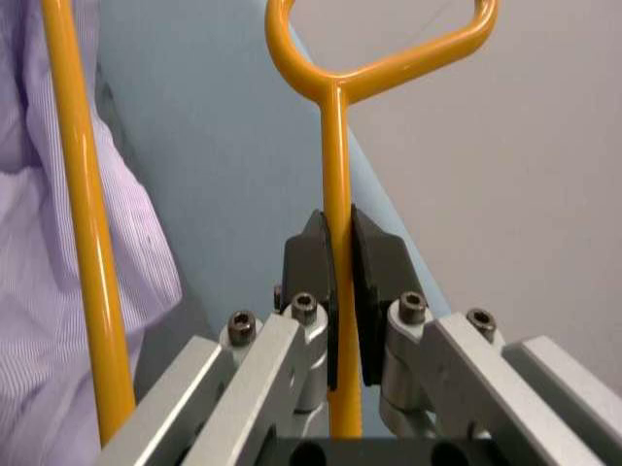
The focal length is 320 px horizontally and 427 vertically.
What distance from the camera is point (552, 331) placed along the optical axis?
0.488 m

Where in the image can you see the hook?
(400,70)

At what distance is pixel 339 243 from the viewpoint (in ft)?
0.415

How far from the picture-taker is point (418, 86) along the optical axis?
23.44 inches

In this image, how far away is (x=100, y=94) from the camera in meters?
0.642

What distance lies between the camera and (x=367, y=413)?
439mm

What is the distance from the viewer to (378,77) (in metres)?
0.140

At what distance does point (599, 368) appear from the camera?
0.468 metres
